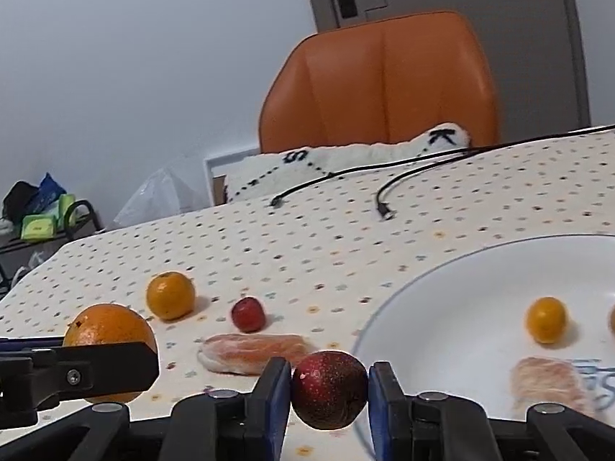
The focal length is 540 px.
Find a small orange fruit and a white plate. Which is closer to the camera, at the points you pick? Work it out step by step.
Small orange fruit: at (172, 291), depth ≈ 40.0 cm
White plate: at (452, 331), depth ≈ 29.0 cm
Depths: 29.0 < 40.0
Closer: white plate
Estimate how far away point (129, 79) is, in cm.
177.4
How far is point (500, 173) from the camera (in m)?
0.533
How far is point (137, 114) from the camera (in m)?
1.828
